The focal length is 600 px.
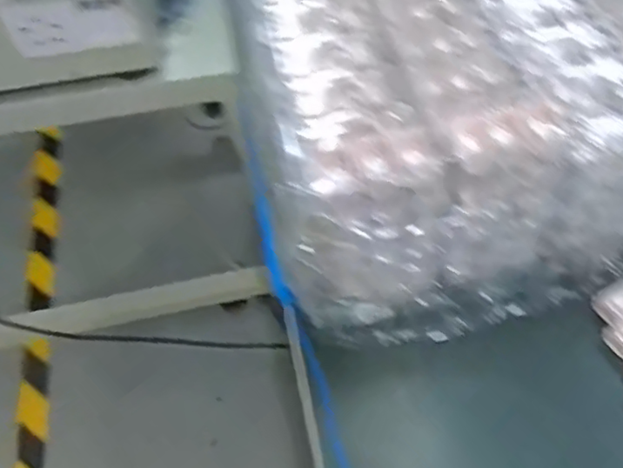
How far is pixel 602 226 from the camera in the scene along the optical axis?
0.38 meters

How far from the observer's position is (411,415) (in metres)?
0.42

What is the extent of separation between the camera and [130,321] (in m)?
1.17

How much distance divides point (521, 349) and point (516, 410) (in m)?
0.04

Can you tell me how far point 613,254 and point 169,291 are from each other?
35.75 inches

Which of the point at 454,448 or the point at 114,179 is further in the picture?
the point at 114,179

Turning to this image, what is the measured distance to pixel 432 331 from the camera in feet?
1.36

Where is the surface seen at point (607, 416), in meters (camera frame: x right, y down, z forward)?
(0.199, 0.123, 0.379)

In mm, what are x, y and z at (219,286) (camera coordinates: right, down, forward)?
(-165, 100, 1182)

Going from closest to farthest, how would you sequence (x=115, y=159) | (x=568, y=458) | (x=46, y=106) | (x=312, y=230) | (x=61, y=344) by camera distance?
(x=312, y=230), (x=568, y=458), (x=46, y=106), (x=61, y=344), (x=115, y=159)

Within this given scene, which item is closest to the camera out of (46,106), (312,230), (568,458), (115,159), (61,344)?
(312,230)

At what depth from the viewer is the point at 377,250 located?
13.68 inches

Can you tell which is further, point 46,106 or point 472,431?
point 46,106

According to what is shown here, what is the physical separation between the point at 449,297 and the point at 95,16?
1.644 feet

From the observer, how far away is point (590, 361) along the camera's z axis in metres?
0.39

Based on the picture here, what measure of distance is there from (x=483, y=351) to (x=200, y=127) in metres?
1.16

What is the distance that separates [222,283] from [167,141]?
1.520ft

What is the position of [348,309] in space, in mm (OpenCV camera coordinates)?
(27, 50, 396)

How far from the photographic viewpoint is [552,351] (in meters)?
0.40

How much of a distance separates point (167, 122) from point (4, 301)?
1.727 ft

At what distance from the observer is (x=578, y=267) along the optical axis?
0.41 meters

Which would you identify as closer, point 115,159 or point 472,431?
point 472,431

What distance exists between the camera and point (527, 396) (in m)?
0.40
